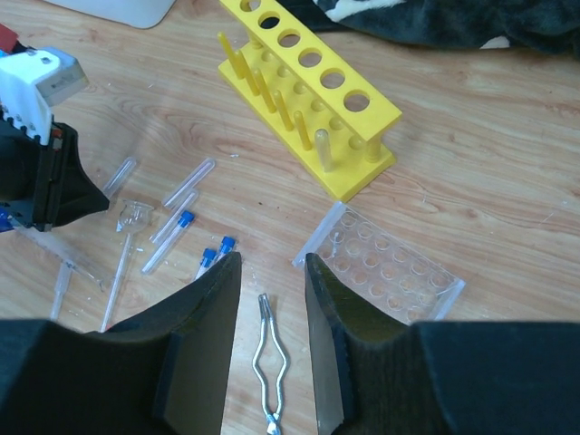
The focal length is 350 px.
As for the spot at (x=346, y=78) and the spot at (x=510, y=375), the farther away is the spot at (x=346, y=78).
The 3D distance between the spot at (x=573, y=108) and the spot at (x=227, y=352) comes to 16.4 inches.
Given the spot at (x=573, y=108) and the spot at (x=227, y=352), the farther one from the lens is the spot at (x=573, y=108).
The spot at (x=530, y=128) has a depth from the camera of 14.0 inches.
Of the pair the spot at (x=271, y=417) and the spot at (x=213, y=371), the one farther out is the spot at (x=271, y=417).
